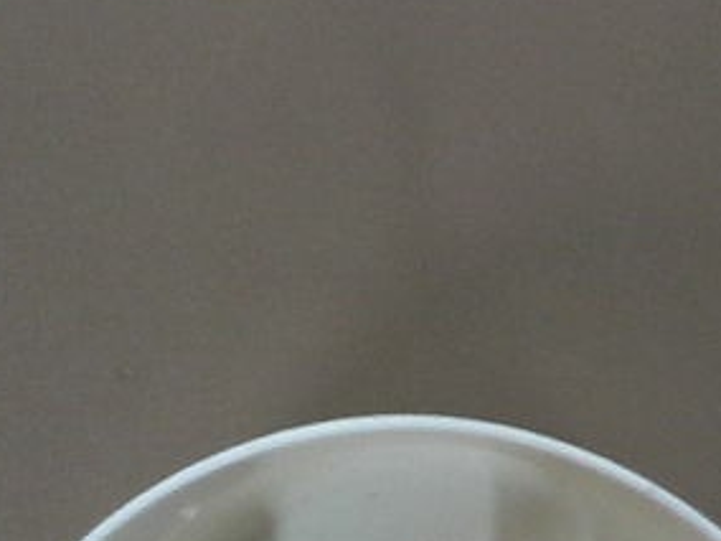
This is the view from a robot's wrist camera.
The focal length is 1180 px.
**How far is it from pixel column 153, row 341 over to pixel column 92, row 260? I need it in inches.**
0.6in

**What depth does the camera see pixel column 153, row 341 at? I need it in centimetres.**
19.4cm

